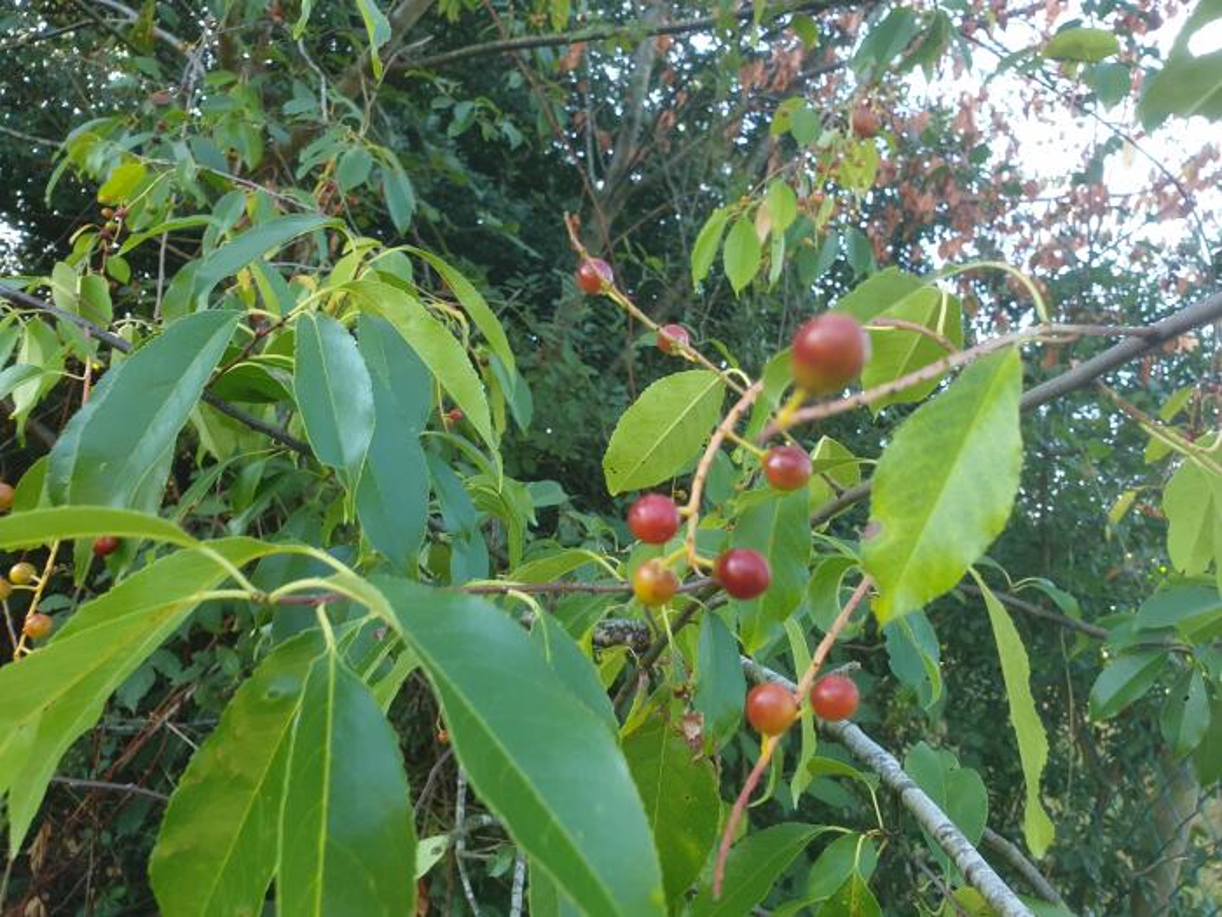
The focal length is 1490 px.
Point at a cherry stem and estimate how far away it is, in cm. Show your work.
Location: (934, 372)
Opposite edges: (760, 435), (1144, 334)
Span in the image = sqrt((1144 - 760)**2 + (435 - 334)**2) = 397 px
Physical span ~ 5.1 cm
Distance = focal length * physical span / span in the image = 1490 * 5.1 / 397 = 19.1 cm
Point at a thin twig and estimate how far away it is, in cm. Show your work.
Location: (772, 741)
Opposite edges: (713, 898), (863, 577)
Span in the image = sqrt((863 - 713)**2 + (898 - 577)**2) = 354 px
Physical span ~ 4.9 cm
Distance = focal length * physical span / span in the image = 1490 * 4.9 / 354 = 20.6 cm
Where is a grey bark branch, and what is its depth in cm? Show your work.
Location: (917, 807)
Opposite edges: (742, 657), (1032, 916)
Span in the image = sqrt((1032 - 742)**2 + (916 - 657)**2) = 389 px
Physical span ~ 8.2 cm
Distance = focal length * physical span / span in the image = 1490 * 8.2 / 389 = 31.4 cm
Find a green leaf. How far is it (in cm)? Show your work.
Location: (1022, 717)
Opposite edges: (973, 570), (1046, 849)
Span in the image = sqrt((1046 - 973)**2 + (849 - 570)**2) = 288 px
Physical span ~ 5.2 cm
Distance = focal length * physical span / span in the image = 1490 * 5.2 / 288 = 26.9 cm
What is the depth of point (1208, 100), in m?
0.253
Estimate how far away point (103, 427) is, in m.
0.278
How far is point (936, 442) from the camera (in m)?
0.205
